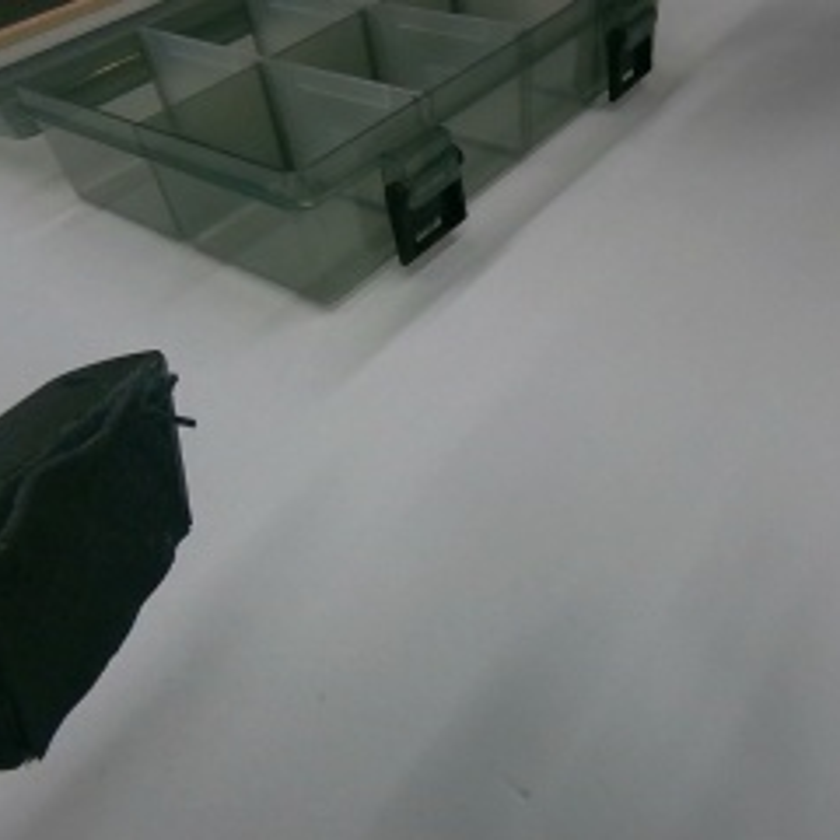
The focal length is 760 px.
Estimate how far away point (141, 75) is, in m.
0.266
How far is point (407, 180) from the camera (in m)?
0.200
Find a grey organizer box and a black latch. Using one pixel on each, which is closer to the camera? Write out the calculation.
Grey organizer box: pixel (285, 131), depth ≈ 24.4 cm
Black latch: pixel (425, 204), depth ≈ 21.2 cm
Comparison: 21.2 < 24.4
Closer: black latch
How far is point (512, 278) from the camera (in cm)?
21.7
